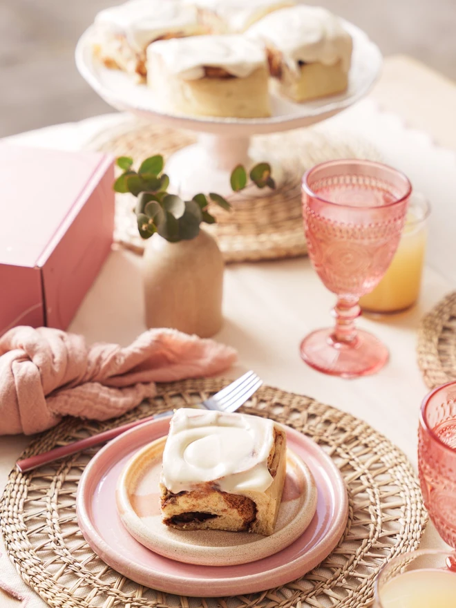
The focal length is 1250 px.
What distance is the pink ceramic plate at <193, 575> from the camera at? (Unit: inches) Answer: roughly 33.3 in
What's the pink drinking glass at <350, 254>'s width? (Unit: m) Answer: roughly 0.069 m
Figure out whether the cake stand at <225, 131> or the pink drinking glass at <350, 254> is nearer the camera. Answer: the pink drinking glass
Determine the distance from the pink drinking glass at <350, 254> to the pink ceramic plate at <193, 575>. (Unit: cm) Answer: roughly 30.4 cm
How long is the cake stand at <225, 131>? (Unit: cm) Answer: roughly 26.6 cm
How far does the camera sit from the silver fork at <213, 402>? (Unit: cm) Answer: roughly 97.9 cm
